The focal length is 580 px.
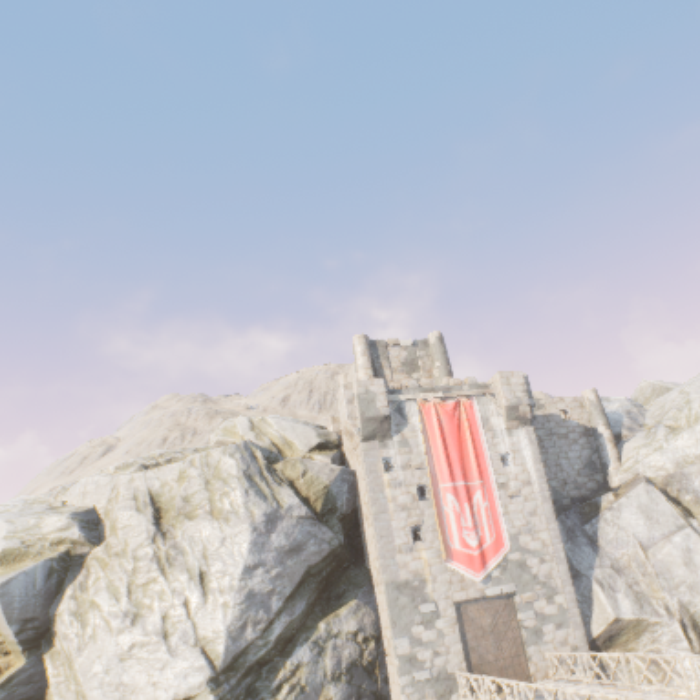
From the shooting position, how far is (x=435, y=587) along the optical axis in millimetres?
24471

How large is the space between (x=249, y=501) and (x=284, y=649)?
6326 millimetres

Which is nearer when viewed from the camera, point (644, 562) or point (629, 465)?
point (644, 562)

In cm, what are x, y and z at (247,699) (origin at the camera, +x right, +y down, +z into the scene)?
(-391, 1351, 2149)

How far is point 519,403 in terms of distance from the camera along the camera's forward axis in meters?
28.9

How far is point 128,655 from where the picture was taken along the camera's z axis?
73.0ft

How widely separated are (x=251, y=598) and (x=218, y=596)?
1.26 meters

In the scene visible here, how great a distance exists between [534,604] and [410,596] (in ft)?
19.5

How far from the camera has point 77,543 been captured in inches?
1034

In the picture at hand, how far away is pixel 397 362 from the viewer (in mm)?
35295

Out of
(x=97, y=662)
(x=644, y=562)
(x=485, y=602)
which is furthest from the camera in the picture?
(x=644, y=562)

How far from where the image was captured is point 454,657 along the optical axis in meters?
23.2

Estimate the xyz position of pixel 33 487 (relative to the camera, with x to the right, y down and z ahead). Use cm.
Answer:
(-4240, 1950, 8344)

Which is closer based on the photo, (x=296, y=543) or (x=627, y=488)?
(x=296, y=543)

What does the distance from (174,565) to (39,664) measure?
6751mm

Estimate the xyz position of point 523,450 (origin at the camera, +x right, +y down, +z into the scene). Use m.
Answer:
(8.80, 5.22, 28.22)

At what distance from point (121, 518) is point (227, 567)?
6.13 metres

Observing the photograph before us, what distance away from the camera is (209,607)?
22.6 metres

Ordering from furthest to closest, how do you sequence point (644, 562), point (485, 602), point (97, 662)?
point (644, 562), point (485, 602), point (97, 662)

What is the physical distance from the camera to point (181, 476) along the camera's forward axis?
27.6 metres

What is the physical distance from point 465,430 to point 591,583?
9808 mm

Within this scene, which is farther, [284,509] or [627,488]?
[627,488]

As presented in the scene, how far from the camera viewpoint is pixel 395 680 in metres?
23.0
